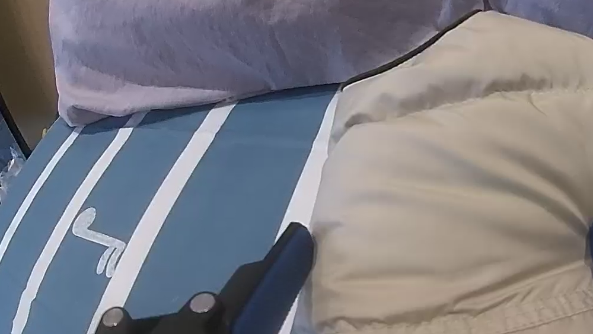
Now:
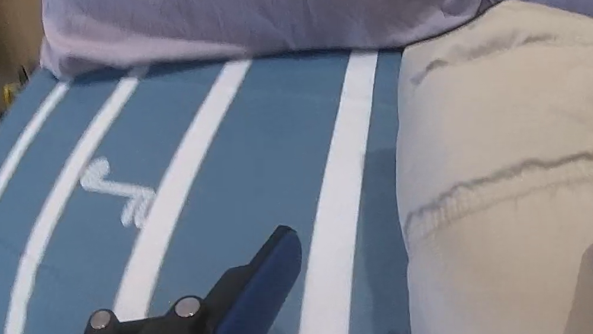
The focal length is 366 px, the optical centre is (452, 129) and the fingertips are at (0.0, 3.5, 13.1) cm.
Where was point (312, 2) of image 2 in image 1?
[280, 36]
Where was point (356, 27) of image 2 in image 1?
[335, 58]
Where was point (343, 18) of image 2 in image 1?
[318, 50]
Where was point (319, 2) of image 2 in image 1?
[288, 35]
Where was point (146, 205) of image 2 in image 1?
[117, 255]
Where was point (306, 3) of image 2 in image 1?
[275, 38]
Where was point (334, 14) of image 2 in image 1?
[307, 47]
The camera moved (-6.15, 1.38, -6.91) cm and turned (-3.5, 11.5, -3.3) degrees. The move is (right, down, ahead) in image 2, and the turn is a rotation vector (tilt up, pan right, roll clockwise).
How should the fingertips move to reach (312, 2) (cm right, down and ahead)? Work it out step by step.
Same point in image 1: (280, 36)
Lens distortion: large, but it has little effect on this depth
Corrected for the turn = (280, 36) rotated by (3.5, -11.5, 3.3) degrees = (182, -16)
Parallax in x = 182 - 312 = -130 px
Pixels from centre = 182 - 452 = -270 px
Depth = (focal length * move right - pixels from centre * move ahead) / parallax = (366 * (-6.15) - (-270) * (-6.91)) / (-130) = (-2250.9 - 1865.7) / (-130) = -4116.6 / (-130) = 31.7 cm
Right of the camera ≈ -13.4 cm
Down from the camera ≈ -12.2 cm
Offset = (right, down, depth) - fingertips = (-13.4, -12.2, 31.7) - (0.0, 3.5, 13.1) = (-13.4, -15.7, 18.6) cm
Between the fingers? no
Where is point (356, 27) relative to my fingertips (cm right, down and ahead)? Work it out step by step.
Same point in image 1: (335, 58)
Lens distortion: small
Corrected for the turn = (335, 58) rotated by (3.5, -11.5, 3.3) degrees = (250, 17)
Parallax in x = 250 - 356 = -106 px
Pixels from centre = 250 - 452 = -202 px
Depth = (focal length * move right - pixels from centre * move ahead) / parallax = (366 * (-6.15) - (-202) * (-6.91)) / (-106) = (-2250.9 - 1395.82) / (-106) = -3646.72 / (-106) = 34.4 cm
Right of the camera ≈ -9.5 cm
Down from the camera ≈ -10.1 cm
Offset = (right, down, depth) - fingertips = (-9.5, -10.1, 34.4) - (0.0, 3.5, 13.1) = (-9.5, -13.6, 21.3) cm
Between the fingers? no
